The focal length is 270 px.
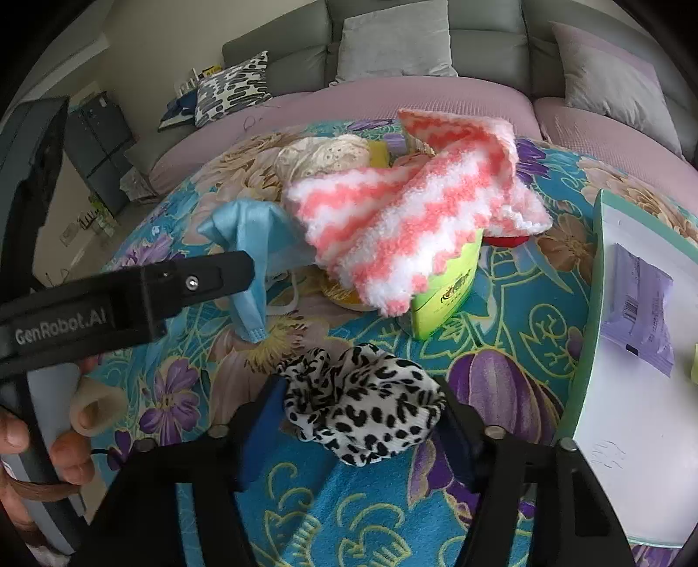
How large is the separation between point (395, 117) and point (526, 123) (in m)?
0.245

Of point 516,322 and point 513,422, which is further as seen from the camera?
point 516,322

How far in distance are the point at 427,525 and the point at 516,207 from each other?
0.643 feet

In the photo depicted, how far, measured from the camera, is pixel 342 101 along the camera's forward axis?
48.0 cm

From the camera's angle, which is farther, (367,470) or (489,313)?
(489,313)

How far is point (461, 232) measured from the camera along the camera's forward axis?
92 mm

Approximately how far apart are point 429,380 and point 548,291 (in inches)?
4.26

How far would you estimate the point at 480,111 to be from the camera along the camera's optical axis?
13.21 inches

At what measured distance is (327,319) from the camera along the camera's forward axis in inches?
6.53

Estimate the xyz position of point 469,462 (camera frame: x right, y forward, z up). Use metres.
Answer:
(0.035, 0.066, -0.047)

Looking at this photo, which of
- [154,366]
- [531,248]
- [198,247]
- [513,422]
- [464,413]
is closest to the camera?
[464,413]

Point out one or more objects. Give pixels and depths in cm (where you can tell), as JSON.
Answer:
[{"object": "leopard-print scrunchie", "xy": [361, 410], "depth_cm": 9.3}, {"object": "pink-and-white zigzag cloth", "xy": [414, 210], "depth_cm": 9.1}, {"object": "white tray", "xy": [632, 427]}, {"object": "mask", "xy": [248, 244], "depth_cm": 11.8}, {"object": "purple packet", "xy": [641, 301]}, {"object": "green box", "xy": [445, 301], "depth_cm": 12.4}]

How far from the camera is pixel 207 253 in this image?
0.242 metres

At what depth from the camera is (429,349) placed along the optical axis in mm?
141

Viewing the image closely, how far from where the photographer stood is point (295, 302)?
180 mm

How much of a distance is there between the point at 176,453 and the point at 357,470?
0.084 meters

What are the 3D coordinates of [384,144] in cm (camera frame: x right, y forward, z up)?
(2.9, 21.9, 15.4)

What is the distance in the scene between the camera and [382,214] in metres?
0.093
